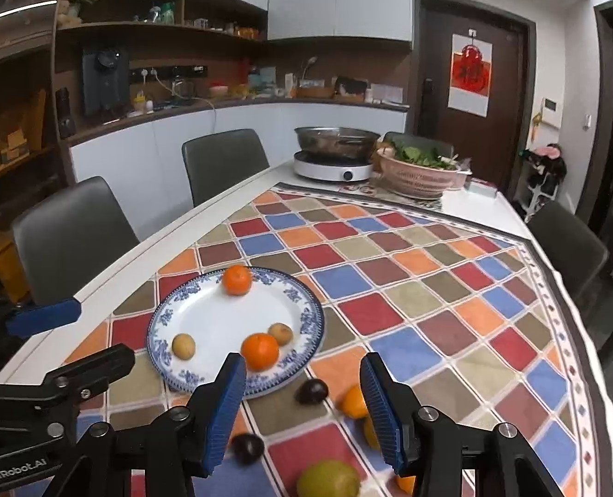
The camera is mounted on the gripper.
Pixel 200,131 and pixel 326,494: which one is nearer to the camera?

Pixel 326,494.

What's the depth to pixel 205,215? A rough figure will do. Say it as you would aloud.

Sixty-two centimetres.

Find which of pixel 290,437 and pixel 465,355 lies farther from the camera.

Pixel 465,355.

depth of pixel 416,163
A rough figure will do. Say it as you would aloud.

Seventy-eight centimetres.

From where this photo was taken, how far away is pixel 341,309? A rough figure will do. Say it as you would aloud.

Thirty-six centimetres.

What is the Euclidean distance between pixel 205,215 and pixel 465,355? A rough figure will do. Say it as you would aloud.

Fifty-seven centimetres.

